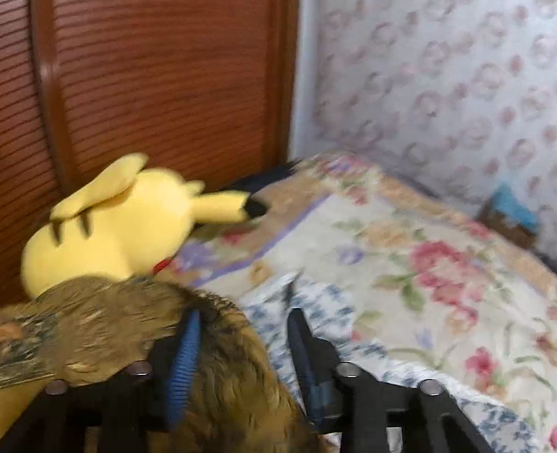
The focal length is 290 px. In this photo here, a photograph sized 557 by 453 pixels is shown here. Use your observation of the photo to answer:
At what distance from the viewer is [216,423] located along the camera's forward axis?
0.11 meters

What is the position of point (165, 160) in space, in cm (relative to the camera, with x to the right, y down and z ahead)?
(-28.5, -17.2, 68.1)

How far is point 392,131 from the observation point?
5.216ft

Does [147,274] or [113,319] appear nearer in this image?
[113,319]

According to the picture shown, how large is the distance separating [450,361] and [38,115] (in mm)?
996

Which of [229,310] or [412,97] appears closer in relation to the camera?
[229,310]

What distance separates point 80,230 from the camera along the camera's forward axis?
420 mm

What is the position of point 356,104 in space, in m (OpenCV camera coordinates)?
(0.511, -0.770, 1.650)

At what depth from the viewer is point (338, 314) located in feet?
1.71

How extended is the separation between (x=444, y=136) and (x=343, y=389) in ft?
5.67

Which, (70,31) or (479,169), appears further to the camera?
(479,169)

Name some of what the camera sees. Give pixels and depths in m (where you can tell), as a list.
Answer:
- cloth (231, 434)
- floral quilt (435, 268): 0.718 m

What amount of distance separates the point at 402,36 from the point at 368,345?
161.1 cm

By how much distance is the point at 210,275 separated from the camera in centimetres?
53.4

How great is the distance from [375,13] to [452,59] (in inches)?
20.13

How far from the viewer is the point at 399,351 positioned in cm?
50.4

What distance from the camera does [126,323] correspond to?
0.15 meters

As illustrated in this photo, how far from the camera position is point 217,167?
85.4 centimetres
